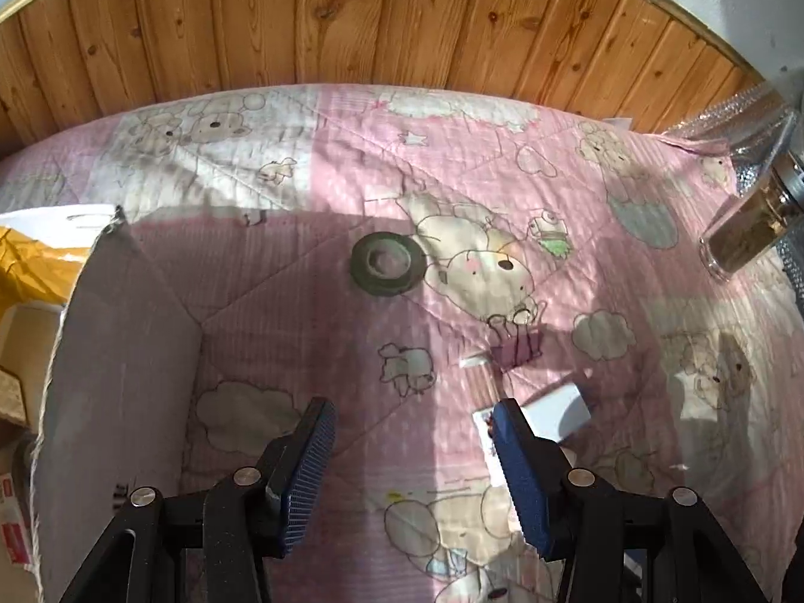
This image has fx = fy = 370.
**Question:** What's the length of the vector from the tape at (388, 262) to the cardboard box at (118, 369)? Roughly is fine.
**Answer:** roughly 19 cm

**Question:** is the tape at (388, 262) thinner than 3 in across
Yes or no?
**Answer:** yes

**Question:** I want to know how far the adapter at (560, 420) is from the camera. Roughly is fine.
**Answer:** It's about 21 cm away.

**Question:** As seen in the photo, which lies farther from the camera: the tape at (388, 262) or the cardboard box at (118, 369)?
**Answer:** The tape.

